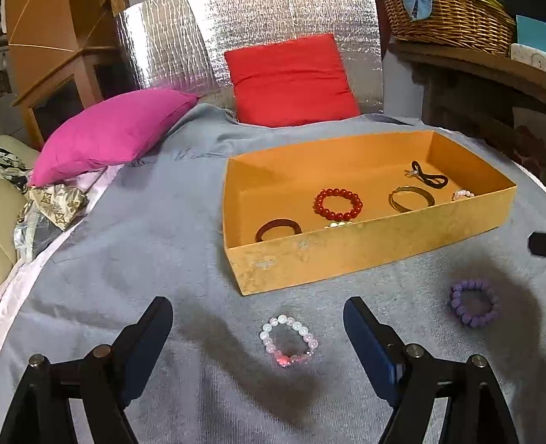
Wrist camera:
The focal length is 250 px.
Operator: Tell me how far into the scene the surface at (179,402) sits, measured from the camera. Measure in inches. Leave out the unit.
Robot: 5.9
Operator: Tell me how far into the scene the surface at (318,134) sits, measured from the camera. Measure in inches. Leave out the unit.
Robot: 21.9
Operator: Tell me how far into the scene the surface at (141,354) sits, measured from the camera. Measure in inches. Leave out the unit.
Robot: 2.8
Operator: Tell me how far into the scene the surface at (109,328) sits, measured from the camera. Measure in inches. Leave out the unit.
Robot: 8.2
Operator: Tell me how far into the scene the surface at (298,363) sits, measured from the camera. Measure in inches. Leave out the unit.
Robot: 6.7
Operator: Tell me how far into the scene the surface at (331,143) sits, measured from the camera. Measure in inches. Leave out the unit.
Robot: 14.0
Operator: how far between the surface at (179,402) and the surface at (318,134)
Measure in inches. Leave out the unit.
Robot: 22.2
